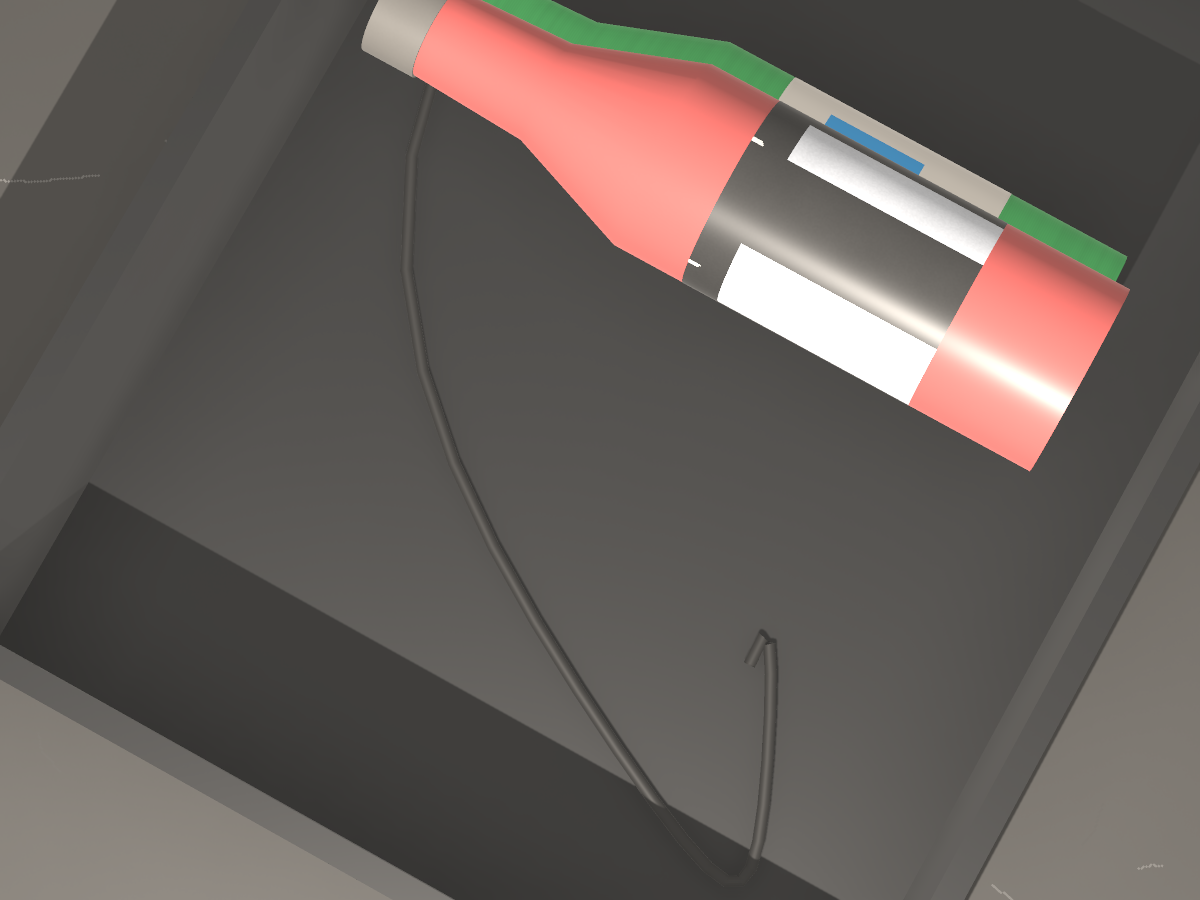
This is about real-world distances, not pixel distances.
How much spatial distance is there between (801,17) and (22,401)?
11.46 inches

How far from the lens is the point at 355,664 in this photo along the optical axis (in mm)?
1183

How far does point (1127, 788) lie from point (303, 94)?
335mm

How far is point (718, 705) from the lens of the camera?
46.49 inches

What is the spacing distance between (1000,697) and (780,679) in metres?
0.07

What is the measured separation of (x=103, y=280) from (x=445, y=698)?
185 millimetres

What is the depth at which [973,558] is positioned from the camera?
46.72 inches

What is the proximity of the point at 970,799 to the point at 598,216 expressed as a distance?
0.664 ft

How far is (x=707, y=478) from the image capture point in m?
1.19

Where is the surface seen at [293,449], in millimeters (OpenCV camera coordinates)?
(-96, 0, 1192)

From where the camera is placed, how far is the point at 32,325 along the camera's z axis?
120.1 cm

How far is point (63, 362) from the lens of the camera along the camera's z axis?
107.8 cm

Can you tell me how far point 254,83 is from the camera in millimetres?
1116

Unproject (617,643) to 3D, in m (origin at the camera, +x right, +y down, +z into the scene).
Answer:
(0.005, 0.060, 1.183)

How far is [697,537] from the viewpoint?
1.19m

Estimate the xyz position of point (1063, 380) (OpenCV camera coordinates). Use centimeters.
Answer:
(13.1, -2.0, 107.6)

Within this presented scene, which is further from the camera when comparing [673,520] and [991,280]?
[673,520]

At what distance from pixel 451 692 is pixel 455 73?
0.649 feet

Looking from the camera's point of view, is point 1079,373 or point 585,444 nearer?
point 1079,373

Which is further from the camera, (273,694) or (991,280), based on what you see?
(273,694)

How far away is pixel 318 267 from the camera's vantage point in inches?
47.24
